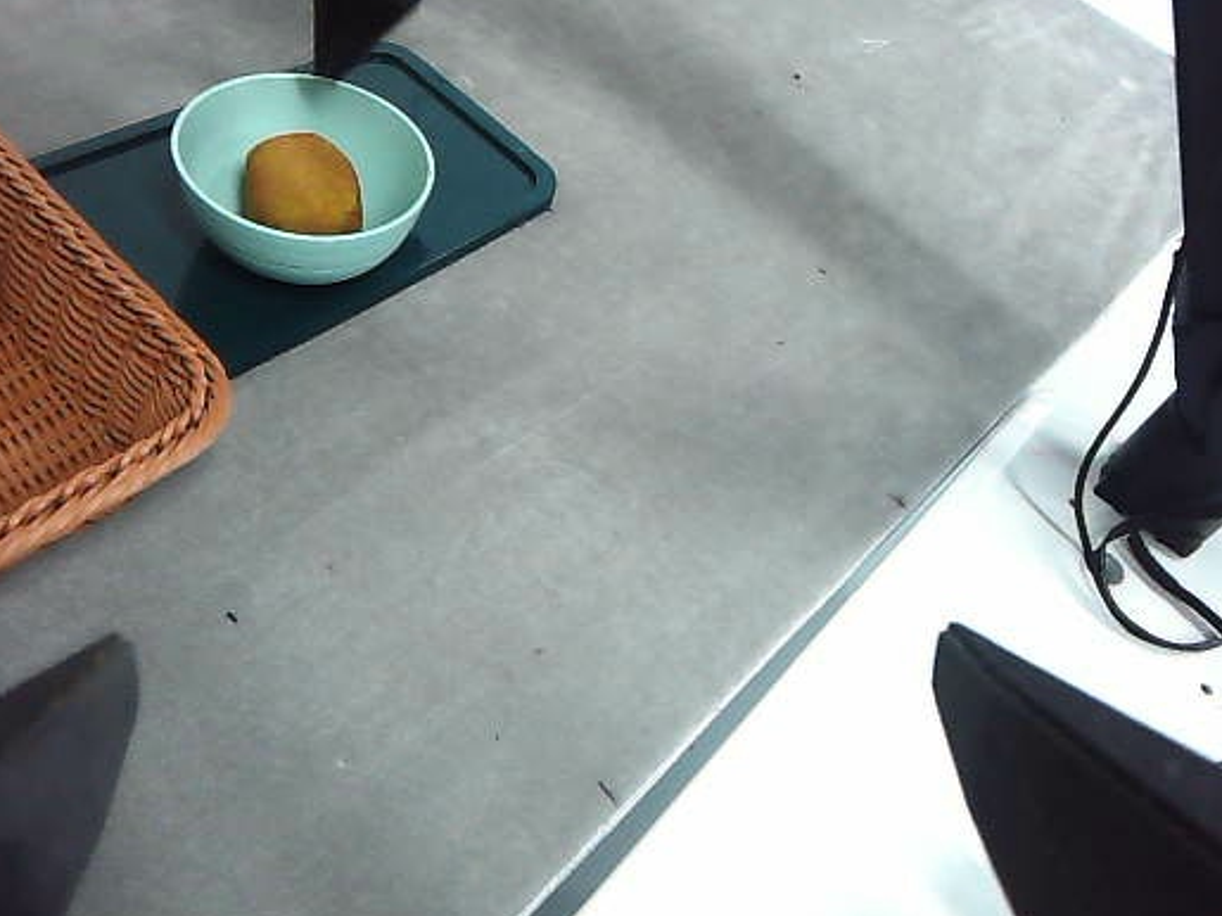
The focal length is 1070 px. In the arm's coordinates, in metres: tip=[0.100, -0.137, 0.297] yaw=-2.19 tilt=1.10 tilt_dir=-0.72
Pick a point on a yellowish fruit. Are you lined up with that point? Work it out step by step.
Yellowish fruit: pixel (304, 183)
Where the gripper would land if lowered straight down: below the image
Gap right in the image ≈ -0.071 m
Gap up in the image ≈ 0.360 m
Image right, in the arm's axes = (cos(yaw), sin(yaw)) = (cos(-2.19), sin(-2.19)) = (-0.580, -0.814)
Image up, in the arm's axes = (-sin(yaw), cos(yaw)) = (0.814, -0.580)
Move = gap right · image right + gap up · image up = -0.071 · (-0.580, -0.814) + 0.360 · (0.814, -0.580) = (0.334, -0.151) m
Goal = tip + move = (0.100, -0.137) + (0.334, -0.151) = (0.434, -0.288) m
Distance to move = √(0.334² + (-0.151)²) = 0.367 m
Lined up (within 0.02 m)? 0.367 ≥ 0.02, so no
